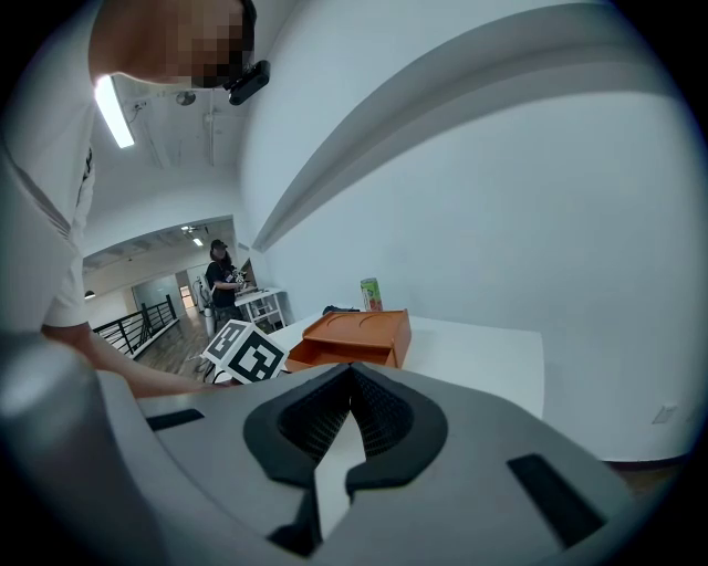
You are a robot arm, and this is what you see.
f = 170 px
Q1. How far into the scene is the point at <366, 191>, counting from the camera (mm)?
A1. 676 mm.

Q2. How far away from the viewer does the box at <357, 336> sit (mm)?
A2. 361 mm.

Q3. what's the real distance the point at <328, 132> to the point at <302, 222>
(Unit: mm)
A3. 747 mm.

